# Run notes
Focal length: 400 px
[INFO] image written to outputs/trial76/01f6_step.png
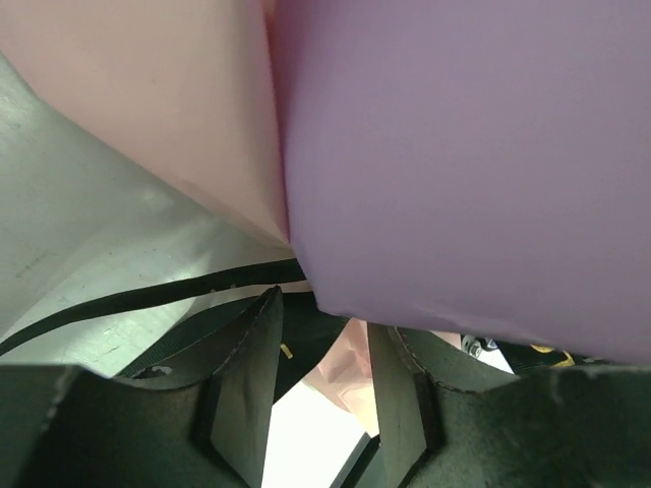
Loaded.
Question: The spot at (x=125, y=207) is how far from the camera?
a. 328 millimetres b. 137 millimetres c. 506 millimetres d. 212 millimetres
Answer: b. 137 millimetres

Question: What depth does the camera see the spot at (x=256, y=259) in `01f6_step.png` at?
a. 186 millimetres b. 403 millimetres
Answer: a. 186 millimetres

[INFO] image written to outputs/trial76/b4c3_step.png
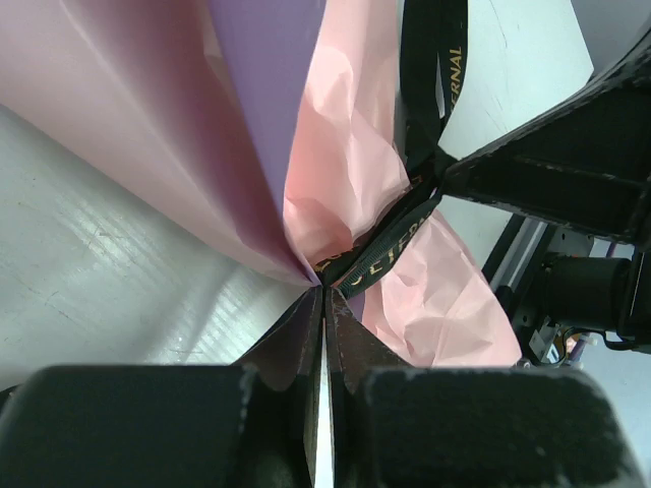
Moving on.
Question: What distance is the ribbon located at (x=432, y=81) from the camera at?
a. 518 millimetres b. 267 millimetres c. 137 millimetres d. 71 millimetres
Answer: b. 267 millimetres

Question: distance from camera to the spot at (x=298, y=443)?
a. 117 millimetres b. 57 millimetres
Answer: b. 57 millimetres

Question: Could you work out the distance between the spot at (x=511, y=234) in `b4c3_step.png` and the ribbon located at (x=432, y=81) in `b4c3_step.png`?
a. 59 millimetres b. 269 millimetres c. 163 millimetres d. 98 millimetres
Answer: c. 163 millimetres

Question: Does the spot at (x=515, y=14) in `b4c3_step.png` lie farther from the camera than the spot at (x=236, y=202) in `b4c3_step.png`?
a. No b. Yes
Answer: b. Yes

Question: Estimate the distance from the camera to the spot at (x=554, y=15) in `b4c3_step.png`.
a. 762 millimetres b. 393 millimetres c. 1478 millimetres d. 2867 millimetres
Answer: b. 393 millimetres

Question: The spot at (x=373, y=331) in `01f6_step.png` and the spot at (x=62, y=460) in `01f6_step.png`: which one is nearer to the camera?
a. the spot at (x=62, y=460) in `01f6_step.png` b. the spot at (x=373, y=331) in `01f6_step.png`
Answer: a. the spot at (x=62, y=460) in `01f6_step.png`

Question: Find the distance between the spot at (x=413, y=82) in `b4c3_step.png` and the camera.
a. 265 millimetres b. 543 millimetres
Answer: a. 265 millimetres

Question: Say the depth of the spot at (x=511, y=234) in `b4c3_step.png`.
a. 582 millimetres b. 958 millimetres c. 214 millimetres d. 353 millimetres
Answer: d. 353 millimetres

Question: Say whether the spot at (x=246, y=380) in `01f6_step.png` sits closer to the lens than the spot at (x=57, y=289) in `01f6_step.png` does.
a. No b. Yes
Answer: b. Yes

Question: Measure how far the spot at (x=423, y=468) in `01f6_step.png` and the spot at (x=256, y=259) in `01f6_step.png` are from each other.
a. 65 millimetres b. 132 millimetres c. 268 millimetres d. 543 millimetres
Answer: b. 132 millimetres

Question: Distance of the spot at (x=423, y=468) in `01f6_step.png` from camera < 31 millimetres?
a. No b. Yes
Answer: a. No

